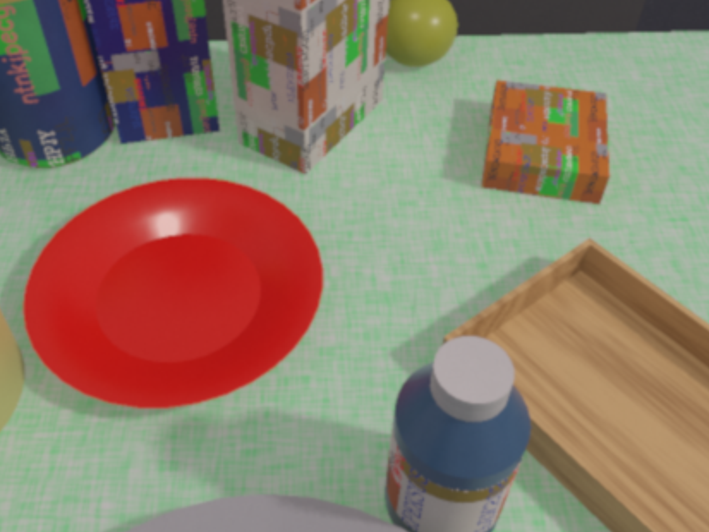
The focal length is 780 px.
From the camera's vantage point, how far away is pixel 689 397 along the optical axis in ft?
1.38

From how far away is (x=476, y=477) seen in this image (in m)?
0.30

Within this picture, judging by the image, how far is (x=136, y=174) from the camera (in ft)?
1.73

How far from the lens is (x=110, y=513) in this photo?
0.37 m

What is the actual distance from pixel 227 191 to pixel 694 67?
38.5 centimetres

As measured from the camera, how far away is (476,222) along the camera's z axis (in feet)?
1.65

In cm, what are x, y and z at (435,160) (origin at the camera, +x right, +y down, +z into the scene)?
(5.6, -7.4, 54.2)

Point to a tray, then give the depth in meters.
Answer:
(678, 441), 0.402 meters

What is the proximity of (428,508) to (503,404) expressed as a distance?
0.07 meters

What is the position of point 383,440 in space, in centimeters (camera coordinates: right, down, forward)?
(1.4, 8.9, 40.0)

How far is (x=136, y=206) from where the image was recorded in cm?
48.5

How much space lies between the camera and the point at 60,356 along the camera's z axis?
1.338 ft

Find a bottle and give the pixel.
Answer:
(455, 445)

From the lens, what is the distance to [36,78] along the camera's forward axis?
0.47 m

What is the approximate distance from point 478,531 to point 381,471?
0.194 feet

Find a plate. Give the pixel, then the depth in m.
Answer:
(172, 292), 0.453 m

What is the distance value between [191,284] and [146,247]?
0.140 ft
